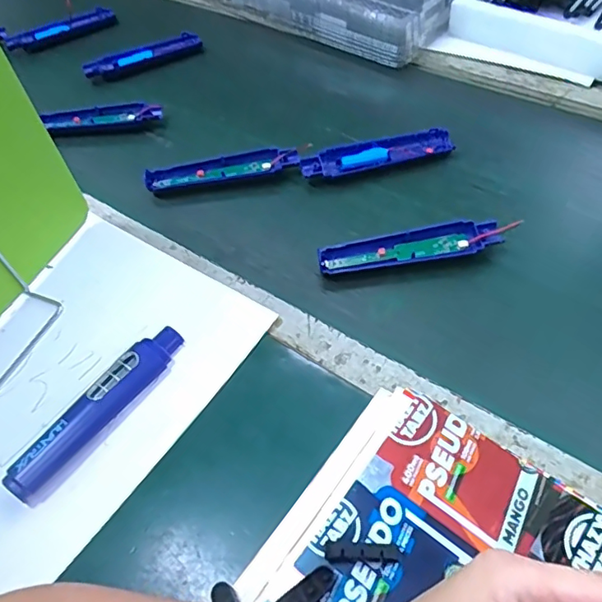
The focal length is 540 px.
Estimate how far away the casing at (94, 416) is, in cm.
45.2
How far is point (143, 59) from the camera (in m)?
0.79
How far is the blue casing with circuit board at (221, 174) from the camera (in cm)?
62.6
